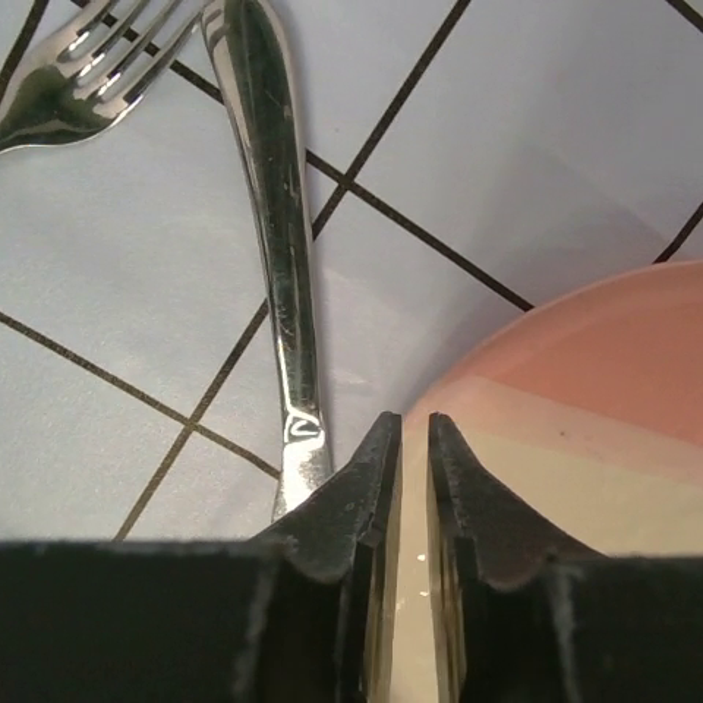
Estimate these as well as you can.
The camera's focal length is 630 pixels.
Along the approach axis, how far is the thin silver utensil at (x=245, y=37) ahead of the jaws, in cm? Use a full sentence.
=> The approach-axis offset between the TCP and the thin silver utensil at (x=245, y=37) is 7.2 centimetres.
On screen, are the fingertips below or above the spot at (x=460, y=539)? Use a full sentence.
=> In the picture, the fingertips are above the spot at (x=460, y=539).
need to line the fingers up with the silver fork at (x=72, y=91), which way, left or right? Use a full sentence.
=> For alignment with the silver fork at (x=72, y=91), the direction of travel is left.
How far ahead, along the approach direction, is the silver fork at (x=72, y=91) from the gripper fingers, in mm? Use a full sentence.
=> Depth-wise, along the approach, the silver fork at (x=72, y=91) lies in front of the fingers by 65 millimetres.
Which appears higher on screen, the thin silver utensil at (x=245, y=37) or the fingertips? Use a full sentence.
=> The thin silver utensil at (x=245, y=37) is higher in the shot.
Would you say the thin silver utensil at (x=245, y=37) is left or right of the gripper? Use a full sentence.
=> The thin silver utensil at (x=245, y=37) is positioned to the gripper's left.
